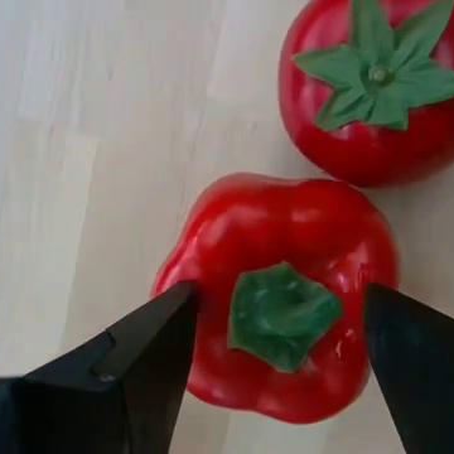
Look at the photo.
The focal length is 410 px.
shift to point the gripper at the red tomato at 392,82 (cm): 3.1 right, then 5.6 up
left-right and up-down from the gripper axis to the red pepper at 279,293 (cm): 0.2 right, then 0.7 up
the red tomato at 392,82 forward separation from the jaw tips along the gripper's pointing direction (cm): 1.5
